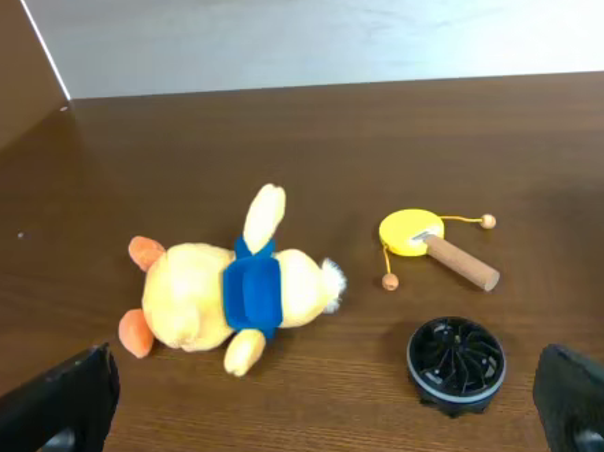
How far do I need to slide sideways to line up with the yellow plush duck?
a) right 45 millimeters b) left 45 millimeters
b) left 45 millimeters
Are the gripper fingertips closer than 450 millimeters to the yellow disc?
a) Yes b) No
a) Yes
How far does the hand need to go straight ahead to be even with the yellow plush duck?
a) 145 millimeters b) 69 millimeters c) 301 millimeters
a) 145 millimeters
